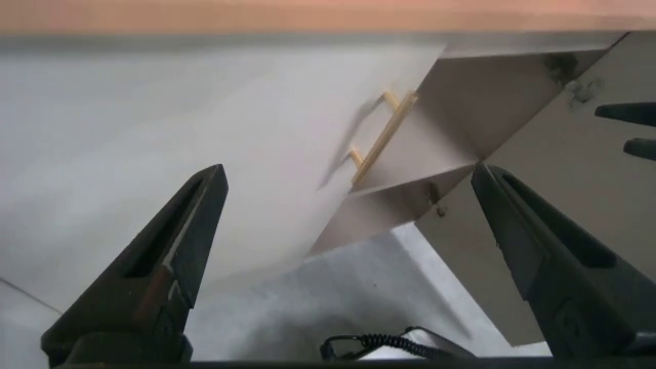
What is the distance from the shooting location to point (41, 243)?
0.264 metres

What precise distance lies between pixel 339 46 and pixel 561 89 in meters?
0.532

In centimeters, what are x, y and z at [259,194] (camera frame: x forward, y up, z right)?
(36.8, -0.6, -7.4)

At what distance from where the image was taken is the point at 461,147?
75.9 centimetres

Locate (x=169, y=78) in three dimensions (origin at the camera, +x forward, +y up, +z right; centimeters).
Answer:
(18.3, 6.1, -8.7)

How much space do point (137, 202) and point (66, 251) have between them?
8.8 cm

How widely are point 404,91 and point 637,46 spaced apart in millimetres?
427

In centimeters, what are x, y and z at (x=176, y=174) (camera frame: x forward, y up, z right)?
(26.6, 1.1, -12.0)

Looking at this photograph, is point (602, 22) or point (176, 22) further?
point (602, 22)

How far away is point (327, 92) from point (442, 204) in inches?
26.64

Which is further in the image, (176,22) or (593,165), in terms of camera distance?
(593,165)

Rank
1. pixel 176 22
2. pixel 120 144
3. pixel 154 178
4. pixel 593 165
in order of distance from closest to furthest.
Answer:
pixel 176 22, pixel 120 144, pixel 154 178, pixel 593 165

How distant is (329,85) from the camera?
25.3 cm

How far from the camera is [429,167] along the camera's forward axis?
694 mm

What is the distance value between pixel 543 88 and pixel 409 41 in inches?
18.90

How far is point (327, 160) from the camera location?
369 millimetres

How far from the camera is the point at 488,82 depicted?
68.4cm

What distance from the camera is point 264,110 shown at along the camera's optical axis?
24.5 centimetres

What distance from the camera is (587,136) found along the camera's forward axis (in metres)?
0.558

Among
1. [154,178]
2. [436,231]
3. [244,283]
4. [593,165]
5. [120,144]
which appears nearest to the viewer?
[120,144]

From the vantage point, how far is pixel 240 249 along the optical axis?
509 millimetres

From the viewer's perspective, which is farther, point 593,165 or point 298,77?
point 593,165

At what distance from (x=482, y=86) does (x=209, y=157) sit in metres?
0.634
